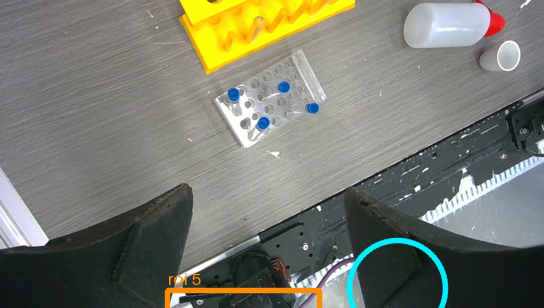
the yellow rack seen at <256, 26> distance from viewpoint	11.8 in
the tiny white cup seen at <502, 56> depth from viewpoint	17.0 in
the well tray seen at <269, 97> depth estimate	14.9 in
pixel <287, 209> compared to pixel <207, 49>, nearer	pixel <207, 49>
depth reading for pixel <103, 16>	13.3 in
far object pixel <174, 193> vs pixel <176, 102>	pixel <176, 102>
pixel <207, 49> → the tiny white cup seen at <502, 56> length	17.9 in
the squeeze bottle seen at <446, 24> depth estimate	14.8 in
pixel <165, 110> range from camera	14.5 in
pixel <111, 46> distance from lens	13.5 in
